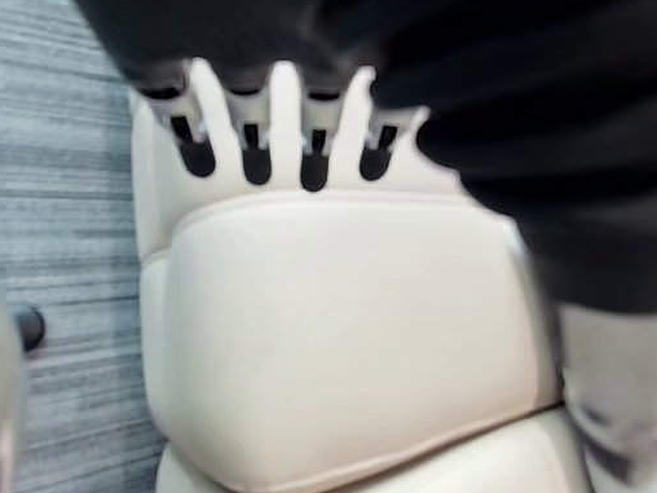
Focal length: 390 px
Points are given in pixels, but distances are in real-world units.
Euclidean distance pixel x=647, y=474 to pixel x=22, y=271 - 696 mm
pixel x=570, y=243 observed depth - 106 mm
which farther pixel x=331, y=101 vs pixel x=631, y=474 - pixel x=631, y=474
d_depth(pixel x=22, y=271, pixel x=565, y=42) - 426 mm
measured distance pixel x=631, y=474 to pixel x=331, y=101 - 420 mm
